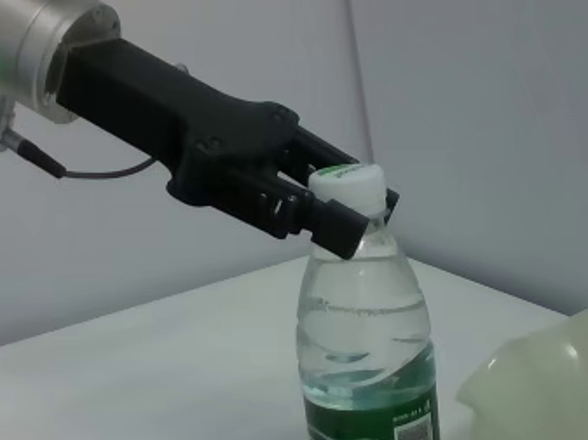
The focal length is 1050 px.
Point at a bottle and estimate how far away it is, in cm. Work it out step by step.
Location: (365, 332)
Edge pixels: (300, 375), (434, 360)
Apparent size = √((434 - 300)² + (375 - 360)²) = 135 px
Actual size ≈ 5.8 cm
Depth = focal length · actual size / apparent size = 1050 · 5.8 / 135 = 45.1 cm
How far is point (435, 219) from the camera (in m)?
0.892
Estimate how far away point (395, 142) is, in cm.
91.2
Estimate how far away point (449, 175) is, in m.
0.849
